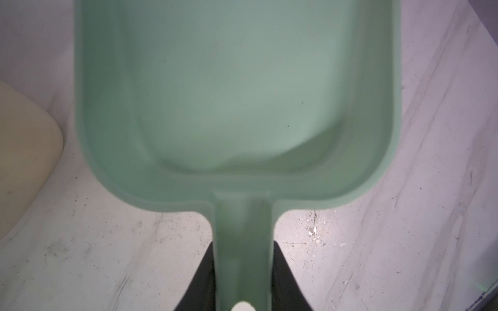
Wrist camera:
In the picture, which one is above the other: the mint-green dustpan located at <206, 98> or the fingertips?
the mint-green dustpan located at <206, 98>
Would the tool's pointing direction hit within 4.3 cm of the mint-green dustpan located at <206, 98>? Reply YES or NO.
NO
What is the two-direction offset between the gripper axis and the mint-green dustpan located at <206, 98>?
left by 2.1 cm and up by 6.8 cm
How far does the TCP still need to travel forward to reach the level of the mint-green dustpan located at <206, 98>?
4.4 cm
